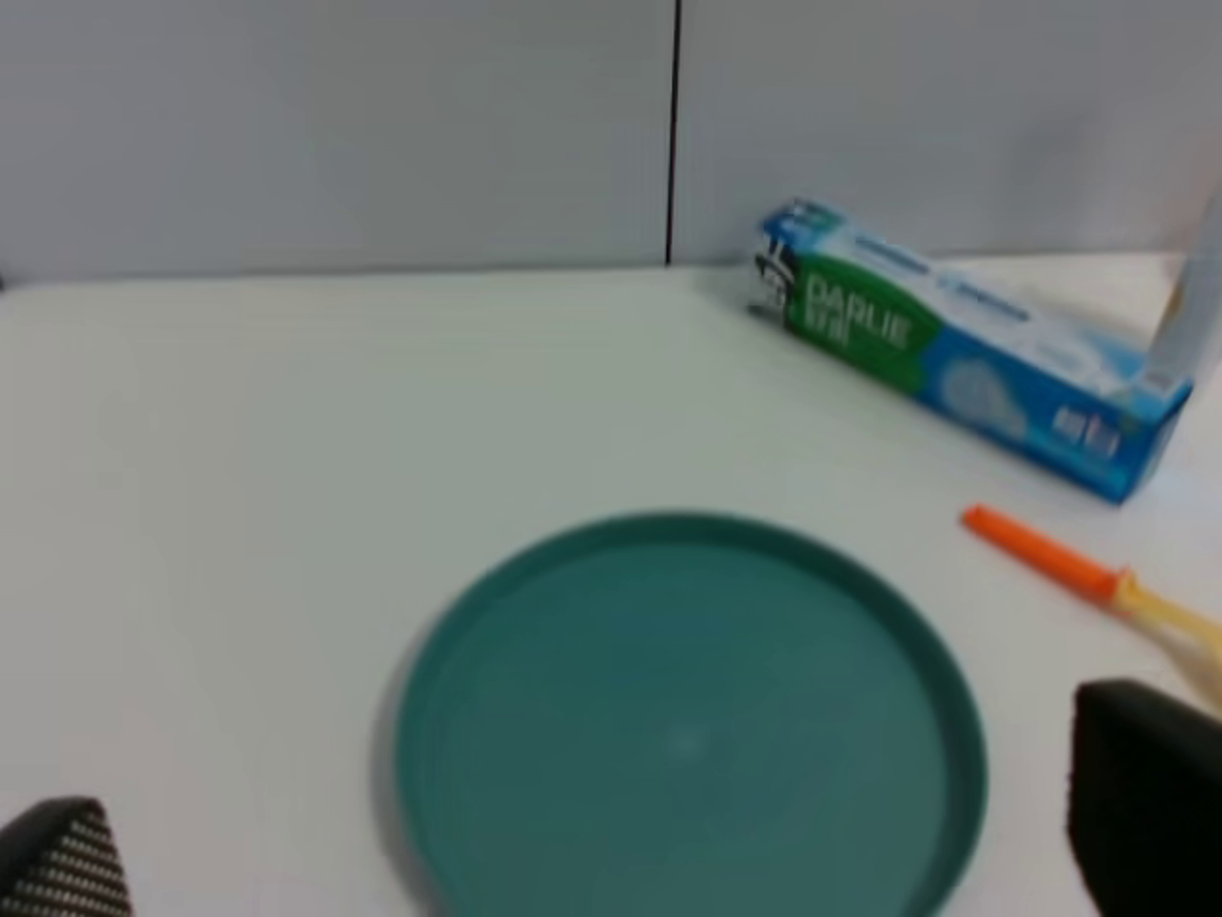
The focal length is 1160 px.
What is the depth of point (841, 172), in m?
0.688
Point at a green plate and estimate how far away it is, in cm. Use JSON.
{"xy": [688, 717], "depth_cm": 46.5}
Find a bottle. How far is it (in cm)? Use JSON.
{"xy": [1194, 308], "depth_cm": 59.0}
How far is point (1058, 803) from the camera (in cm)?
44.5
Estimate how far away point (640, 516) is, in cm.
53.5
